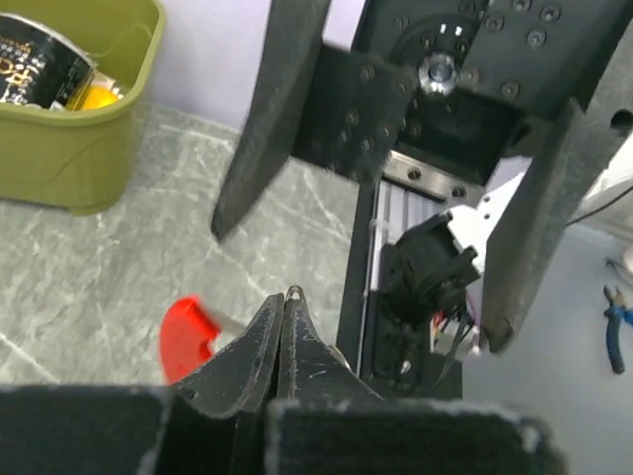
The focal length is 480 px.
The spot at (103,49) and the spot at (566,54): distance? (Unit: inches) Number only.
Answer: 25.3
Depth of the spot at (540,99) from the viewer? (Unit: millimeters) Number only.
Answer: 169
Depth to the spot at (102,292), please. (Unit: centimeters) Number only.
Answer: 50.8
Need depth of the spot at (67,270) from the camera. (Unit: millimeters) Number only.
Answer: 512
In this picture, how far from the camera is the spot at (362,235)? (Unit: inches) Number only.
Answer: 26.6
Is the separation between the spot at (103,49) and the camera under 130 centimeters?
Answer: yes
